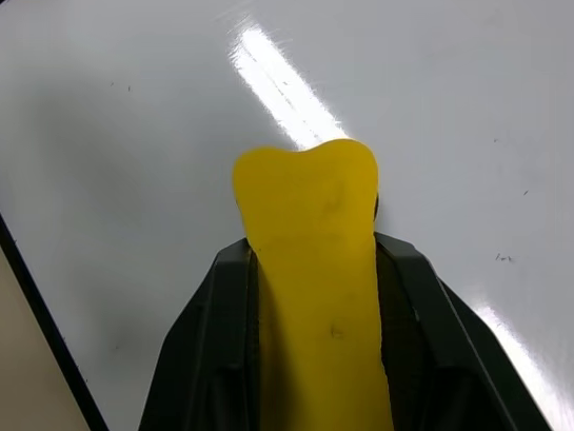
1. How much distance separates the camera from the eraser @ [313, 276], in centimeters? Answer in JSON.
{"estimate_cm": 8.6}
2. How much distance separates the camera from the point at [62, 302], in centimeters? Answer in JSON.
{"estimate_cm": 12.3}
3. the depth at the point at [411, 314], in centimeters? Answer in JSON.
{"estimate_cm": 7.2}
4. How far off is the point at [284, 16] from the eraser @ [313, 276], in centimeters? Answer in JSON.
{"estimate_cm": 8.8}
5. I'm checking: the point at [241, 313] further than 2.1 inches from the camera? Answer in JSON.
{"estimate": true}
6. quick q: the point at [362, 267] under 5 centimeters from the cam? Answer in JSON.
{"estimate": false}
